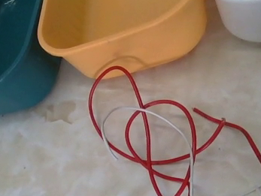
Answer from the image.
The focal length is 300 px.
Between the spot at (230, 187) and the spot at (77, 181), what's closest to the camera?
A: the spot at (77, 181)
B: the spot at (230, 187)
-> B
Need to know the nearer one: the spot at (188, 20) or the spot at (49, 19).
A: the spot at (49, 19)
B: the spot at (188, 20)
-> B
dist the spot at (243, 188) to the spot at (49, 19)?
A: 24.0 inches
B: 6.0 inches
C: 15.1 inches
D: 9.5 inches
-> D
